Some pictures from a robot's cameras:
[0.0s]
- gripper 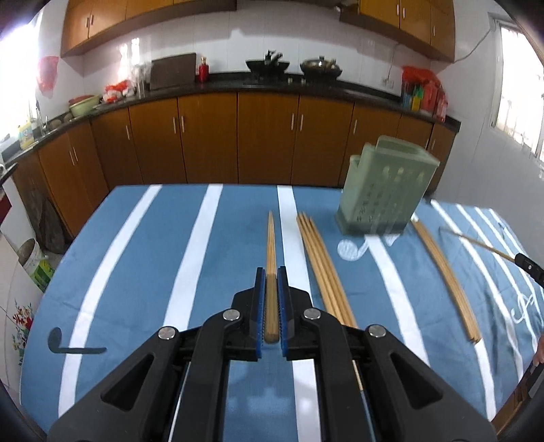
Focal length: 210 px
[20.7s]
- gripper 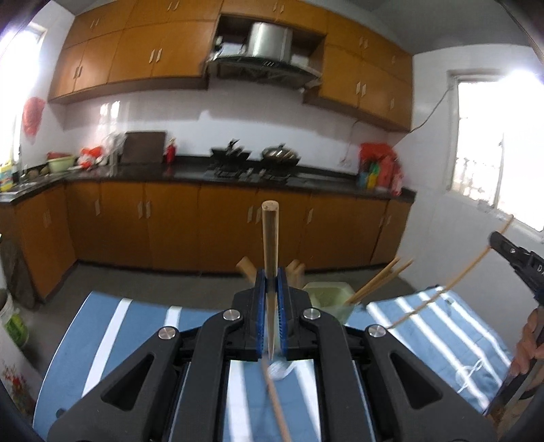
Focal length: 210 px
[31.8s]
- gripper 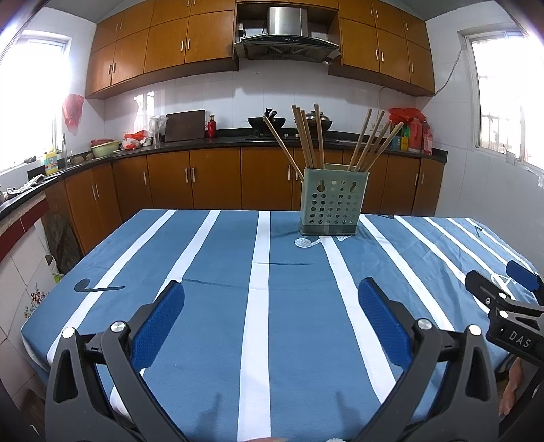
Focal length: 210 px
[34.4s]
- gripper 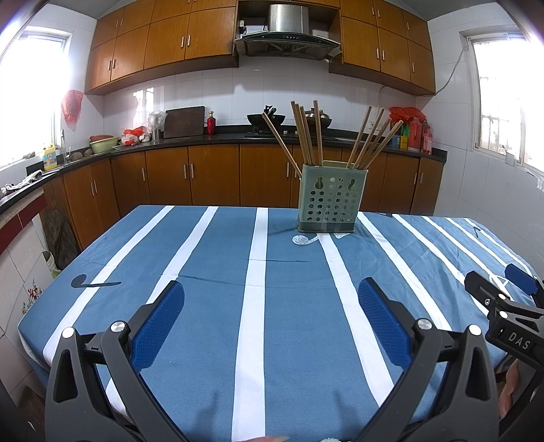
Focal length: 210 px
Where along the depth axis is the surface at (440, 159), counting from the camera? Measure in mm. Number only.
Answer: 1472
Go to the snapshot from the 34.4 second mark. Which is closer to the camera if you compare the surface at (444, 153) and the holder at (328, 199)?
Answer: holder at (328, 199)
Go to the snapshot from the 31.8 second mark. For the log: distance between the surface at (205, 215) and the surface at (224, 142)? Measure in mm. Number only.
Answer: 1044
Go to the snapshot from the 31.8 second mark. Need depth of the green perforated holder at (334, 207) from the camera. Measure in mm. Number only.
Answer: 418
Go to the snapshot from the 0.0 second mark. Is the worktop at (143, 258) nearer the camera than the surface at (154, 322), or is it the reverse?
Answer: surface at (154, 322)
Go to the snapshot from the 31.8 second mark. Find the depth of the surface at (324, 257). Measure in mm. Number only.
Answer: 365
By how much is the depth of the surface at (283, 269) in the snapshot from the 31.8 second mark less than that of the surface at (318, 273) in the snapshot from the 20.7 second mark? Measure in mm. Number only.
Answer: 1479
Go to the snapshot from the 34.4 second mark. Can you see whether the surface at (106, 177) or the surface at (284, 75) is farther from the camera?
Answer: surface at (284, 75)
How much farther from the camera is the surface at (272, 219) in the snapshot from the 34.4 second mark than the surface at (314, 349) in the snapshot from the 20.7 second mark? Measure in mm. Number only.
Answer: 426
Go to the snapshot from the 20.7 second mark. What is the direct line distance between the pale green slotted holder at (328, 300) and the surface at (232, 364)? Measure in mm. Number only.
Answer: 223
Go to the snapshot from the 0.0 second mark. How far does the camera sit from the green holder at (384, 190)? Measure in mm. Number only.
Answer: 259
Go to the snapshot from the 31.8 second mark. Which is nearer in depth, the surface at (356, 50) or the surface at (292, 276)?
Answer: surface at (292, 276)
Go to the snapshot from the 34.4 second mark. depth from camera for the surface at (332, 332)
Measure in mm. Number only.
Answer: 215
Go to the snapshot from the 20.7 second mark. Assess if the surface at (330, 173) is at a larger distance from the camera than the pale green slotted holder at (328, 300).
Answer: Yes
